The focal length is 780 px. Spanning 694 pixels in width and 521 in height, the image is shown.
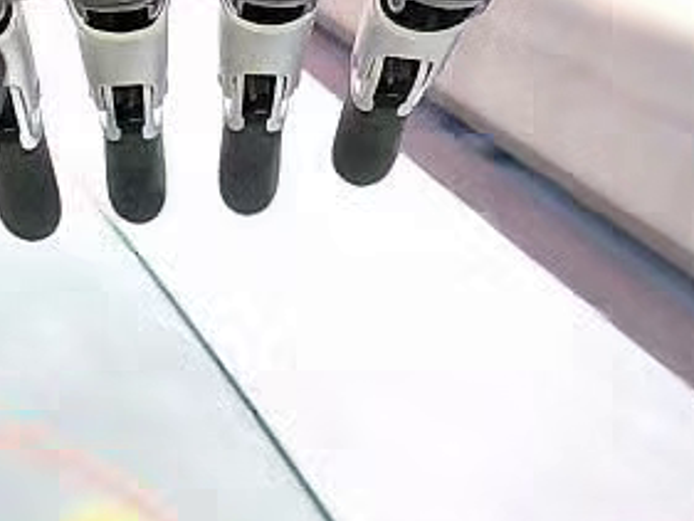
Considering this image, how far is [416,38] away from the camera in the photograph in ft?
0.550

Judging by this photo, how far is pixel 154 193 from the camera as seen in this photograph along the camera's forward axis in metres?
0.207

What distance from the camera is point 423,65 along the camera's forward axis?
0.585 feet

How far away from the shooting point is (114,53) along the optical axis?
6.14 inches

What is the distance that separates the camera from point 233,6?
0.164 m
